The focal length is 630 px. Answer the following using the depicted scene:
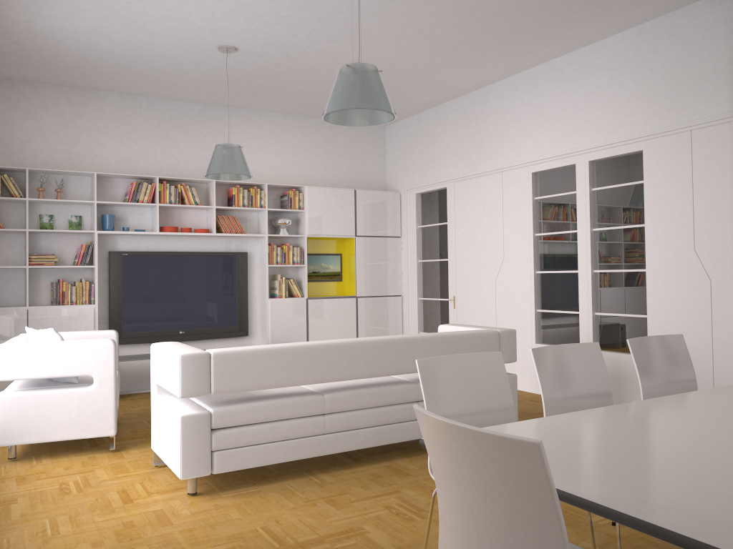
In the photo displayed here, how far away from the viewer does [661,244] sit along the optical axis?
18.0 ft

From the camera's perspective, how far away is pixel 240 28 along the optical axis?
562cm

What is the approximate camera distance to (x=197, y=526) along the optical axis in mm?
3284

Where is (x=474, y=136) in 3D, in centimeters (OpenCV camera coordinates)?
(131, -150, 764)

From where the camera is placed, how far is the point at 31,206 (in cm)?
695

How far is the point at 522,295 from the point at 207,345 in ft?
12.7

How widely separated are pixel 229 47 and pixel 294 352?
3.42 m

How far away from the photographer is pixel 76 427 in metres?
4.61

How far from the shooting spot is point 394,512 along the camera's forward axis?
11.3 feet

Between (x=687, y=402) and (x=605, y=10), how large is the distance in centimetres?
385

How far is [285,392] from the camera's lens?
13.7 feet

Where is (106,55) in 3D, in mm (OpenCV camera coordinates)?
(-2563, -2030, 6252)

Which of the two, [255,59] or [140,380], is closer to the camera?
[255,59]

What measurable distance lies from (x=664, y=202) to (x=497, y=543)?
4689 millimetres

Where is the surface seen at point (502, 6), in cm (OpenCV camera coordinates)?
(113, -211, 524)

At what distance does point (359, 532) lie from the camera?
3170 millimetres

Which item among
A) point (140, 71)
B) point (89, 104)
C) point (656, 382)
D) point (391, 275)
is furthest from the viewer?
point (391, 275)

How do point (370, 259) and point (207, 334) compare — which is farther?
point (370, 259)

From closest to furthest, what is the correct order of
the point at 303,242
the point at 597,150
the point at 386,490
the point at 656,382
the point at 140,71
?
the point at 656,382 < the point at 386,490 < the point at 597,150 < the point at 140,71 < the point at 303,242

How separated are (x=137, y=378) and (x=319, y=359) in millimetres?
4176

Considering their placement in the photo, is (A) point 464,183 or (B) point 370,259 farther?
(B) point 370,259

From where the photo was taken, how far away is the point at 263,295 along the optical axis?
8.10 metres

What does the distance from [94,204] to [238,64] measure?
89.0 inches
